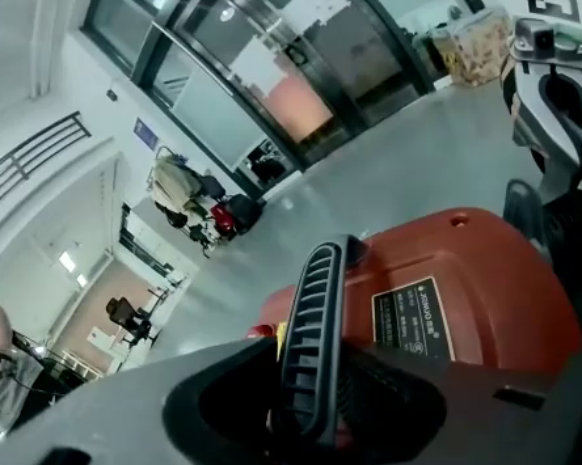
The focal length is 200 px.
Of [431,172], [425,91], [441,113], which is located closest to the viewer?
[431,172]

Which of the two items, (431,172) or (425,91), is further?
(425,91)

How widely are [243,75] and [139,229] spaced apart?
3.36 meters

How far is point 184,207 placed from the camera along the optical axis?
8.004 feet

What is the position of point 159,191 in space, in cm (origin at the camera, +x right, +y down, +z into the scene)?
(-188.9, -59.5, 253.7)

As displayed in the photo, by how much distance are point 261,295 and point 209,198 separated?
86.72 inches

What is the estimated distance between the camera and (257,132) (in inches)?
95.11

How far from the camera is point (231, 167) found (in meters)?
2.90

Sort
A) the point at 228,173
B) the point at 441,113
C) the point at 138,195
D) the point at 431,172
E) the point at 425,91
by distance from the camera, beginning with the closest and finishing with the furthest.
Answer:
1. the point at 431,172
2. the point at 441,113
3. the point at 425,91
4. the point at 228,173
5. the point at 138,195

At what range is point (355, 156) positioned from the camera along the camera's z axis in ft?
5.49

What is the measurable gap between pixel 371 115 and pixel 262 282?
2014mm

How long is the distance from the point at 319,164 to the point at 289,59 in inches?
48.53

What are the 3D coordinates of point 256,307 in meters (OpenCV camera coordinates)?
(-0.206, 0.437, 1.101)

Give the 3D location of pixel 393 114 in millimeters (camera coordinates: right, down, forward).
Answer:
(1070, -1261, 1767)

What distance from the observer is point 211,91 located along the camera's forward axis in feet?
7.02

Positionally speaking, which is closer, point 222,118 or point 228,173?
point 222,118

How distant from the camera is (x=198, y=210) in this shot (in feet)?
9.47

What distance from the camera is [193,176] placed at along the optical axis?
2353 mm

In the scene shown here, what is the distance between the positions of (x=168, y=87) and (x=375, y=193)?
312.8cm

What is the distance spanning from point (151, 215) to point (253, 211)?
221.8cm

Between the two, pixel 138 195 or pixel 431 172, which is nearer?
pixel 431 172

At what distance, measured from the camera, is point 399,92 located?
1631 millimetres

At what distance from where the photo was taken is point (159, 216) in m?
3.36
